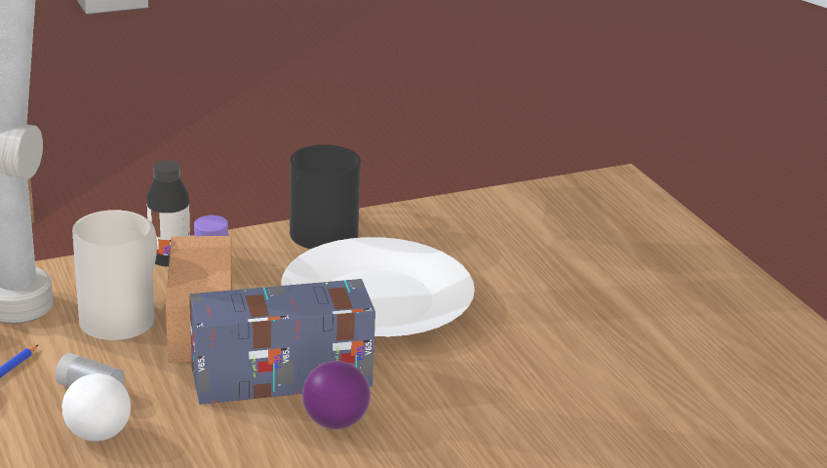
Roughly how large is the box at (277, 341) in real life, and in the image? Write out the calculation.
True size: about 18.2 cm
Opposite edges: (191, 349), (374, 333)
Size in pixels = sqrt((374 - 191)^2 + (349 - 333)^2) = 184 px
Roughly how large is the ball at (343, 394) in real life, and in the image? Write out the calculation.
True size: about 6.5 cm
Opposite edges: (302, 394), (370, 394)
Size in pixels = 370 - 302 = 68 px
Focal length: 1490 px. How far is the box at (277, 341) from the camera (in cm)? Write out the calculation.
Distance from the camera = focal length * true size / size in pixels = 1490 * 18.2 / 184 = 147.4 cm
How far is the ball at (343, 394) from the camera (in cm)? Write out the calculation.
Distance from the camera = focal length * true size / size in pixels = 1490 * 6.5 / 68 = 142.4 cm
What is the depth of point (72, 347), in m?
1.562
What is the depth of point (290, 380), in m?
1.495
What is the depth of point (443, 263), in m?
1.718
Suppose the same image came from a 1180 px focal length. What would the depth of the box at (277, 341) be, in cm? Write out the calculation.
Distance from the camera = focal length * true size / size in pixels = 1180 * 18.2 / 184 = 116.7 cm
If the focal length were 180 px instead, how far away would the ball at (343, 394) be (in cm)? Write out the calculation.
Distance from the camera = focal length * true size / size in pixels = 180 * 6.5 / 68 = 17.2 cm
